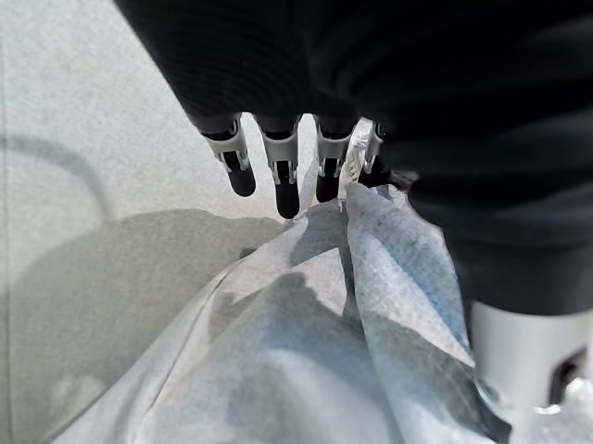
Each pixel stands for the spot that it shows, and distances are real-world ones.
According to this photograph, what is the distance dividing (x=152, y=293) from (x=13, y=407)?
0.361ft

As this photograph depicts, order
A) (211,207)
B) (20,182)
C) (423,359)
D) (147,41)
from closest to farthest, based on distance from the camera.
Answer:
(147,41) < (423,359) < (20,182) < (211,207)

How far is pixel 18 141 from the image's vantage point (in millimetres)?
193

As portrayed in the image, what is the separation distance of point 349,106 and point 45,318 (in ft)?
0.803

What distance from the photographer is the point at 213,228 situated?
0.276 metres

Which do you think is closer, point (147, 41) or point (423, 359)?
point (147, 41)

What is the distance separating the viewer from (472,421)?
9.1 cm

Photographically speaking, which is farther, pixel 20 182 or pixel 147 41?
pixel 20 182

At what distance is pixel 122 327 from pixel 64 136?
148 millimetres

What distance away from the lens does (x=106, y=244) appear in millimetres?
222

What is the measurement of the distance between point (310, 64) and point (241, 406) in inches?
4.99

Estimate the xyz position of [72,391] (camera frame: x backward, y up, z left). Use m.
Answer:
(-0.206, -0.109, 0.164)

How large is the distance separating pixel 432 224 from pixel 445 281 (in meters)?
0.063

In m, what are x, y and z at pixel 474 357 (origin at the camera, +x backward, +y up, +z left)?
(-0.079, -0.032, -0.047)

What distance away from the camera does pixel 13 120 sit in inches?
7.54

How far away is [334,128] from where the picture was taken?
0.413ft

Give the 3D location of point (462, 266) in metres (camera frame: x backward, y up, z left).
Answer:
(-0.066, -0.006, -0.036)

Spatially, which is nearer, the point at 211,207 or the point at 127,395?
the point at 127,395

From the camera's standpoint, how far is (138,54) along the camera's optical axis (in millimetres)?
246

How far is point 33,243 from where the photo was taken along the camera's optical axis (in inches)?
7.77

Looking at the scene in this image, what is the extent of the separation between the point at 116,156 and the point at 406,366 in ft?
0.810

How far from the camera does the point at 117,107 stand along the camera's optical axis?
0.230 m

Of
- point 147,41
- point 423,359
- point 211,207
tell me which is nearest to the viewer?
point 147,41
